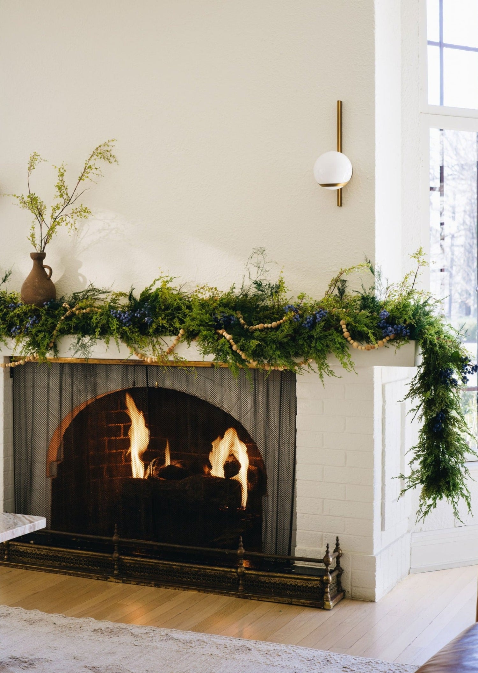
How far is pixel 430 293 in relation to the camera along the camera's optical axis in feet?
11.8

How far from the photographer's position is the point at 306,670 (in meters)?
2.75

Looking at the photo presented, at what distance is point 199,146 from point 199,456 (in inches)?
65.8

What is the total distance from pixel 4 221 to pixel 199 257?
133 centimetres

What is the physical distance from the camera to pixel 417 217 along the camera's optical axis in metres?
4.10

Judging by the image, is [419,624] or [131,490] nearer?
[419,624]

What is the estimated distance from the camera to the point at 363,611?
3.38 m

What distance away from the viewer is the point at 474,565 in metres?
4.12

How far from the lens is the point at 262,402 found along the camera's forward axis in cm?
370

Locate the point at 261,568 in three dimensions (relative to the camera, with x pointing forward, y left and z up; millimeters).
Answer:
(3602, -116, -1180)

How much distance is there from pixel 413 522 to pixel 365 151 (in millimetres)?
2074

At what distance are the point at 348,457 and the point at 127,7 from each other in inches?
108

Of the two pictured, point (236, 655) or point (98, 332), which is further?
point (98, 332)

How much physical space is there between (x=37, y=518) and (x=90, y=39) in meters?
2.71

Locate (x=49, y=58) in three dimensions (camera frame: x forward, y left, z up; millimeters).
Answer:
(4145, 1108, 1625)

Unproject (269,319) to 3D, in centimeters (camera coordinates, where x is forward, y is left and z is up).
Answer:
(349, -15, 9)

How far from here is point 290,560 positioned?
3.61 m

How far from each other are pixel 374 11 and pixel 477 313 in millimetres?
1826

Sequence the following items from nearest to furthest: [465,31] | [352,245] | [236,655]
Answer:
[236,655], [352,245], [465,31]

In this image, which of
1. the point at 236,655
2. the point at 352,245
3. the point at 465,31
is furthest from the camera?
the point at 465,31

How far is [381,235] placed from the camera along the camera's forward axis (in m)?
3.58

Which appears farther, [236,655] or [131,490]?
[131,490]

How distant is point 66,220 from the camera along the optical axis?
13.4 feet
